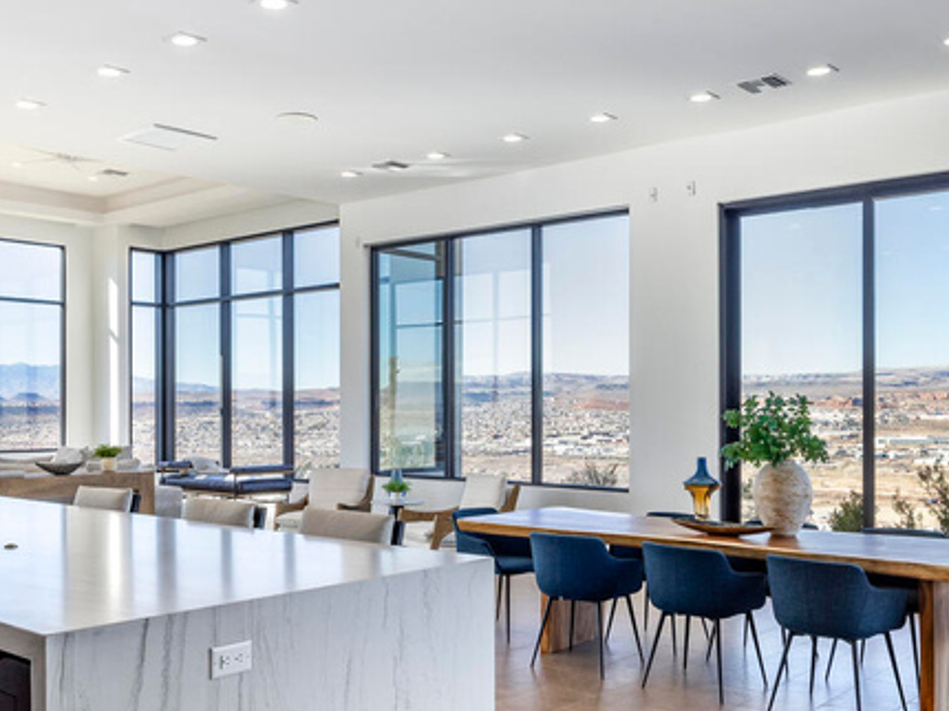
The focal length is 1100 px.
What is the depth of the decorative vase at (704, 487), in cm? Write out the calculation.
Edges: (699, 456), (707, 519)
Physical size ≈ 32.1 cm
Size in pixels = √((707 − 699)² + (519 − 456)²) = 64 px
Distance from the camera = focal length × physical size / size in pixels = 1100 × 32.1 / 64 = 551.7 cm
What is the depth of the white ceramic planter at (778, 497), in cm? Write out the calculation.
Edges: (786, 459), (786, 535)
Physical size ≈ 37.4 cm
Size in pixels = 535 − 459 = 76 px
Distance from the camera = focal length × physical size / size in pixels = 1100 × 37.4 / 76 = 541.3 cm
